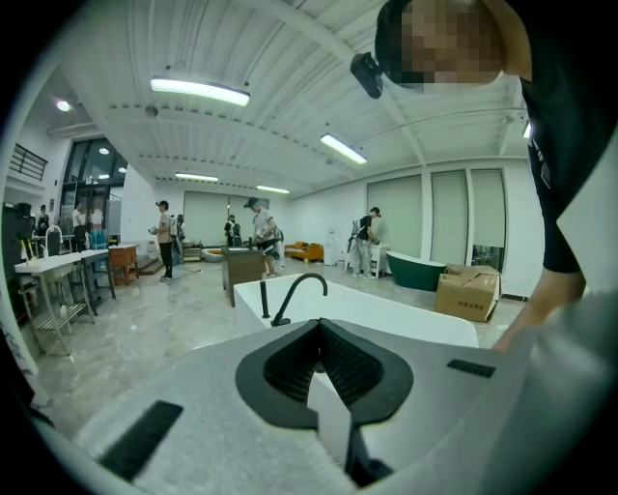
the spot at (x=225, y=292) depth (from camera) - 7.3 ft
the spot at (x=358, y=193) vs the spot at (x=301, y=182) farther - the spot at (x=301, y=182)
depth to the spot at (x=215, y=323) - 4.5 ft
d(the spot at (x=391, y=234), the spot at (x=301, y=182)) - 11.5 ft
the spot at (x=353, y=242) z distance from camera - 11.2 ft
